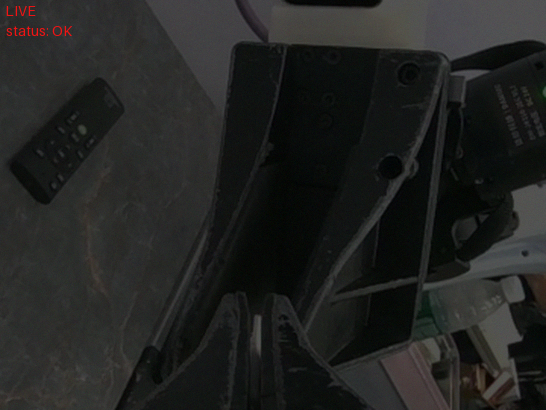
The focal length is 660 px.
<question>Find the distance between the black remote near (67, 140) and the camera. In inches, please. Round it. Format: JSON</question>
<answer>{"answer_in": 20}</answer>
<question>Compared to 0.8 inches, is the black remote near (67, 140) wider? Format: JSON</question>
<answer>{"answer": true}</answer>
